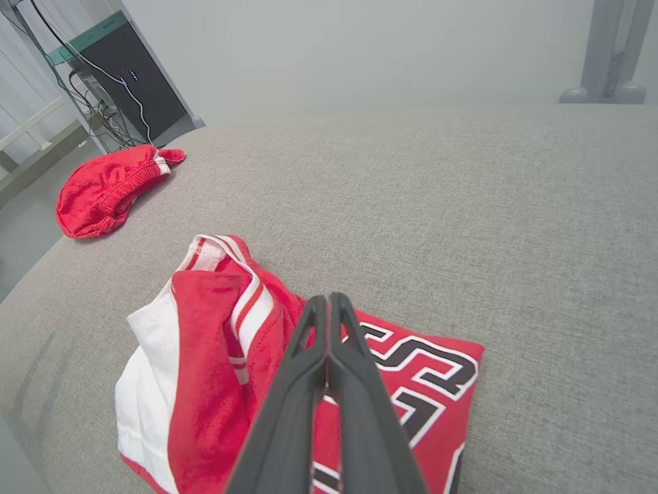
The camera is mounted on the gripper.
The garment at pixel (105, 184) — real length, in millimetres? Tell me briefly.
The length of the garment at pixel (105, 184) is about 159 millimetres.
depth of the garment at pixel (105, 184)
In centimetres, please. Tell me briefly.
The distance from the camera to the garment at pixel (105, 184) is 44.0 centimetres.
